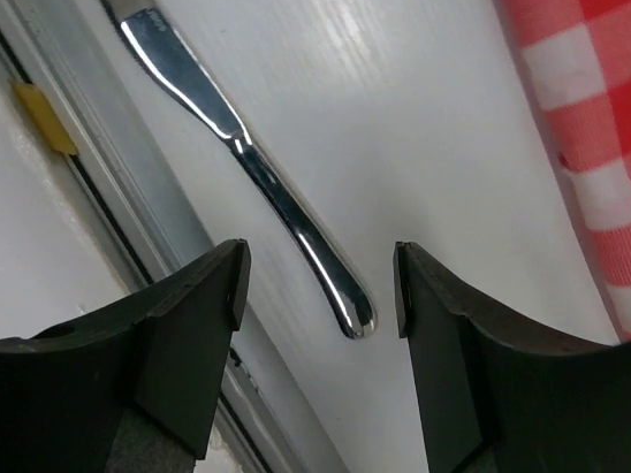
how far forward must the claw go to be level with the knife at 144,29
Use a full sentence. The knife at 144,29 lies ahead of the gripper tips, along the gripper axis, by 0.096 meters.
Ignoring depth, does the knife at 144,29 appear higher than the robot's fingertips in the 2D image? Yes.
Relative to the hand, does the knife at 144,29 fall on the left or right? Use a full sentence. In this image, the knife at 144,29 sits on the gripper's left.
